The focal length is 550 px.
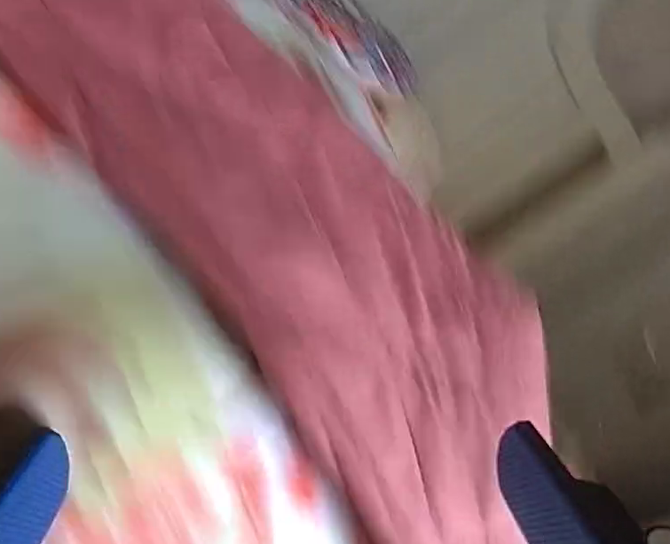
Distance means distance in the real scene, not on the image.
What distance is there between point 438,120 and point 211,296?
0.955 m

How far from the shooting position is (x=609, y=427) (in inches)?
42.83

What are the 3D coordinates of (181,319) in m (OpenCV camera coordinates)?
(-0.044, 0.014, 0.154)

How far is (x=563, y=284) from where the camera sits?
1.060 meters

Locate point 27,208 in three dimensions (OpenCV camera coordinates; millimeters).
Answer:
(-80, -17, 126)

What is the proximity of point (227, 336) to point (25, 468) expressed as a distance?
0.087 m

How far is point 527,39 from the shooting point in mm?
935

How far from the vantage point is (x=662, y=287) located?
0.983 m

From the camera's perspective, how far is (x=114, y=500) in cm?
11.5

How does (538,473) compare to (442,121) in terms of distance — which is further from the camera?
(442,121)

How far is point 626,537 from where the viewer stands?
0.244ft

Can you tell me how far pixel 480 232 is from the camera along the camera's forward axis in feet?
3.505

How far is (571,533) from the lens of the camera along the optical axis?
82 mm

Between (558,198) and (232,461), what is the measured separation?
976mm

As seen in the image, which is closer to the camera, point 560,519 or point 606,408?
point 560,519

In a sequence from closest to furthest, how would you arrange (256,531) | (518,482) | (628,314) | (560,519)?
(560,519), (518,482), (256,531), (628,314)

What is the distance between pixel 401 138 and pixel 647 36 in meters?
0.564
